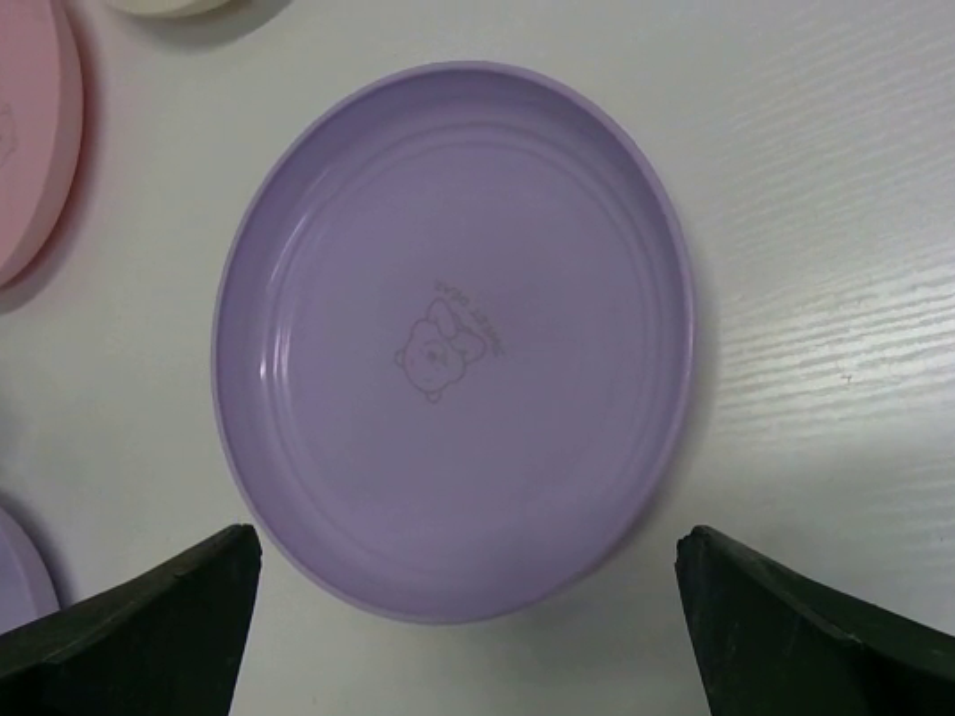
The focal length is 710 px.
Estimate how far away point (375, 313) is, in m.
0.284
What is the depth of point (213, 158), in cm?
32.6
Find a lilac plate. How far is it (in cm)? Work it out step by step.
Location: (452, 352)
Endpoints: (454, 65), (454, 620)
Apparent size = 620 - 65 = 555 px
Real size ≈ 19.6 cm
Distance = focal length * real size / apparent size = 710 * 19.6 / 555 = 25.1 cm
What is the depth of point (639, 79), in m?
0.235
